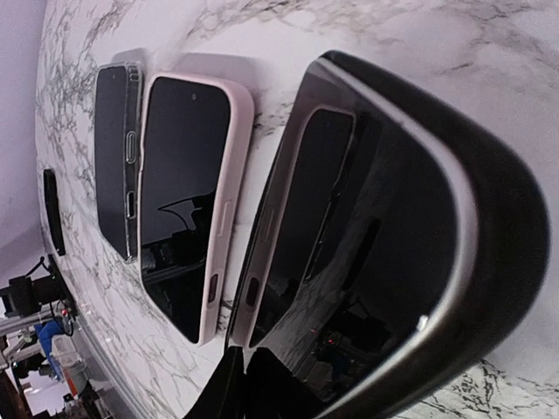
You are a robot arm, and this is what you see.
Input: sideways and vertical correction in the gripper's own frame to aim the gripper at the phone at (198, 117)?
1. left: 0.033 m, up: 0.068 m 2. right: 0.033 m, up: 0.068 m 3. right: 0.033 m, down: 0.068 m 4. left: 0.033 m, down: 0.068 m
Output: 1.
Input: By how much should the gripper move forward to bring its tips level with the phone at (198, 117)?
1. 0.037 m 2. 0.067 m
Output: 2.
